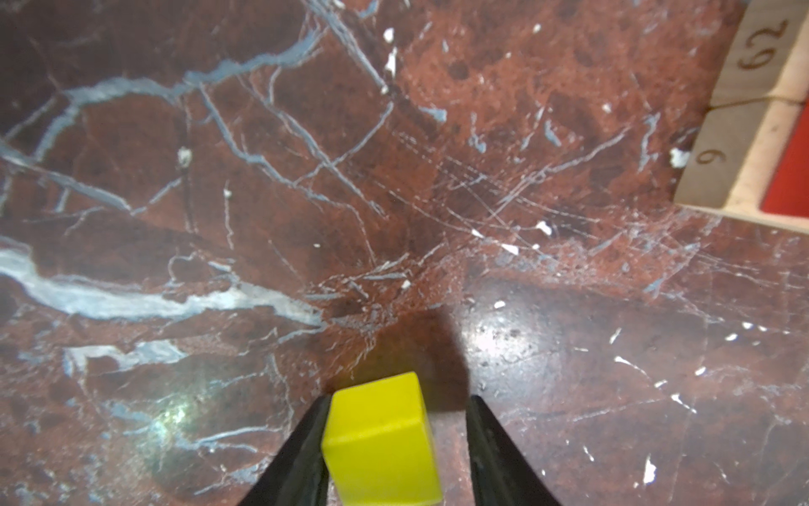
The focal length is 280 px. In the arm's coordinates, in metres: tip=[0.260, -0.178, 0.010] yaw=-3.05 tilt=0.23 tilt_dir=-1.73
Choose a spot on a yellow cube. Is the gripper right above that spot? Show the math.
Yellow cube: at (380, 442)
Going straight down, the gripper lands at: (400, 416)
Gap right in the image ≈ -0.006 m
Gap up in the image ≈ 0.007 m (measured in the arm's xy plane; from this camera angle, the point appears below the landing spot)
Image right, in the arm's axes = (cos(yaw), sin(yaw)) = (cos(-3.05), sin(-3.05)) = (-0.996, -0.091)
Image up, in the arm's axes = (-sin(yaw), cos(yaw)) = (0.091, -0.996)
Move = gap right × image right + gap up × image up = -0.006 × (-0.996, -0.091) + 0.007 × (0.091, -0.996) = (0.007, -0.006) m
New position = tip + move = (0.260, -0.178) + (0.007, -0.006) = (0.267, -0.184) m
Length of the move = √(0.007² + (-0.006)²) = 0.009 m
Lined up (within 0.02 m)? 0.009 < 0.02, so yes
